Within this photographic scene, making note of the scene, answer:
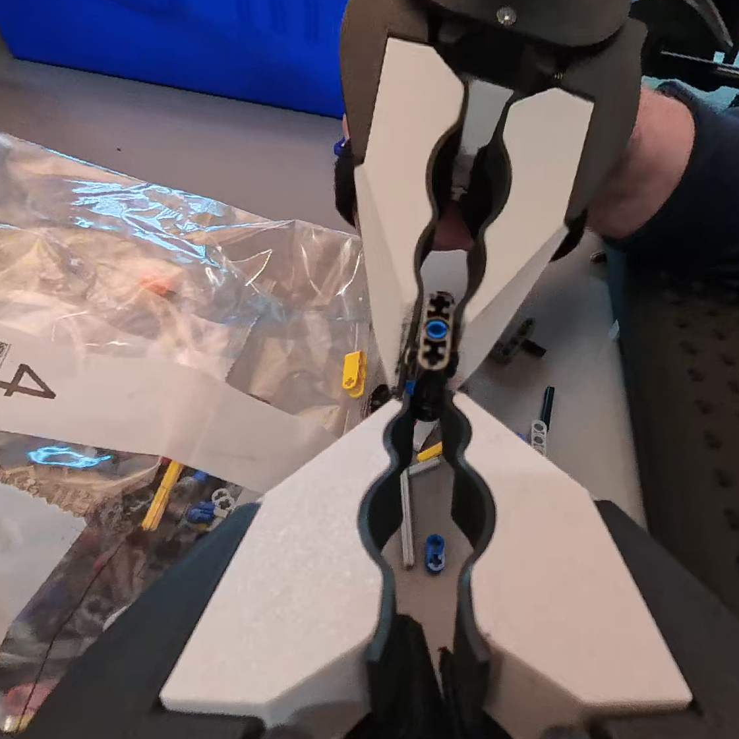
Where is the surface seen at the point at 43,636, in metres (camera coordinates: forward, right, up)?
(0.159, -0.096, -0.081)

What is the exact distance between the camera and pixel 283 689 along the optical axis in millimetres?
61

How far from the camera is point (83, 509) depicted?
0.174 meters

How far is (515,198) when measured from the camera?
159 mm

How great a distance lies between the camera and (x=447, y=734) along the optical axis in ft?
0.504

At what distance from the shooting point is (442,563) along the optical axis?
0.198 metres

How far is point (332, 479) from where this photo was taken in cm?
9.9

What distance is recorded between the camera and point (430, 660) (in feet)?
0.563

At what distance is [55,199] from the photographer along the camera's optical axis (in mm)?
275

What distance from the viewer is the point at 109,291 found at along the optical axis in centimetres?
26.5

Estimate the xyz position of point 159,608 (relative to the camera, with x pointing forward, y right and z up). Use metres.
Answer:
(0.074, -0.029, -0.034)

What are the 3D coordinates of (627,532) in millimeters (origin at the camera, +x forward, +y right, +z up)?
(80, 43, -27)
